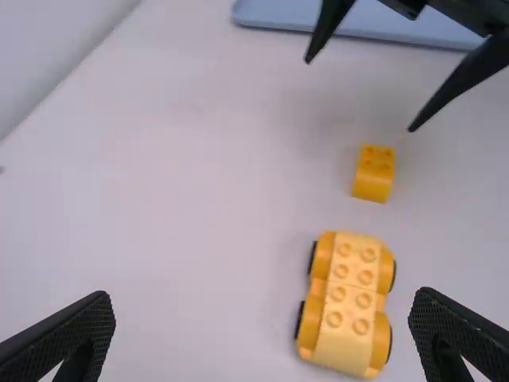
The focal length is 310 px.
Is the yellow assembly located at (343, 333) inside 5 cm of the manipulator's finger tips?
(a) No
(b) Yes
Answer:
a
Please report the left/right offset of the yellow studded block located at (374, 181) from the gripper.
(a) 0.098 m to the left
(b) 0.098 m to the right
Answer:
b
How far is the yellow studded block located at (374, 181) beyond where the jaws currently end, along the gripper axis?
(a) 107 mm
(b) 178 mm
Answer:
b
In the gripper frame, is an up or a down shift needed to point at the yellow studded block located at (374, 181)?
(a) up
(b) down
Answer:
b
